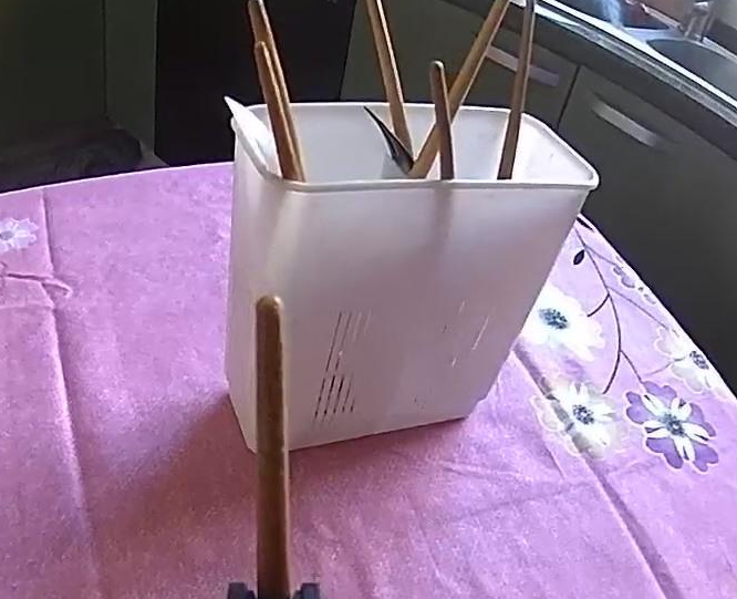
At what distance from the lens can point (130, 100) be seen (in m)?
1.75

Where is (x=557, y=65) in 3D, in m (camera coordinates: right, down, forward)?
(0.258, -0.321, 0.862)

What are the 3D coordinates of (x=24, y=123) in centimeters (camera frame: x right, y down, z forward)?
(-91.7, -52.8, 167.9)

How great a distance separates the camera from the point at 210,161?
1.59m

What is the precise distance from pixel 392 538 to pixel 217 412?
0.11 metres

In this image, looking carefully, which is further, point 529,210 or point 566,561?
point 566,561

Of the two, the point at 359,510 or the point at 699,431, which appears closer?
the point at 359,510

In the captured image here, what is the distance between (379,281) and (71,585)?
0.18 meters

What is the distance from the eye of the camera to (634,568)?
0.32 meters

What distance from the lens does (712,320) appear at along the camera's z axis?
0.82 metres

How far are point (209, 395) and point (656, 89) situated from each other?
688 millimetres

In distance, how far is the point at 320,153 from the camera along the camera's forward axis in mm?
282

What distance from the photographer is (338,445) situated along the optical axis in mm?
343

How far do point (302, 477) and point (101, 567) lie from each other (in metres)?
0.11

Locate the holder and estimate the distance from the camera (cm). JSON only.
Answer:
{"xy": [392, 299], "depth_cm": 27.8}

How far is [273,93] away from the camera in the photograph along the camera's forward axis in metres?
0.20

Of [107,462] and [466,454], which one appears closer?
[107,462]

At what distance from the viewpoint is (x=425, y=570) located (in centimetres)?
29.8
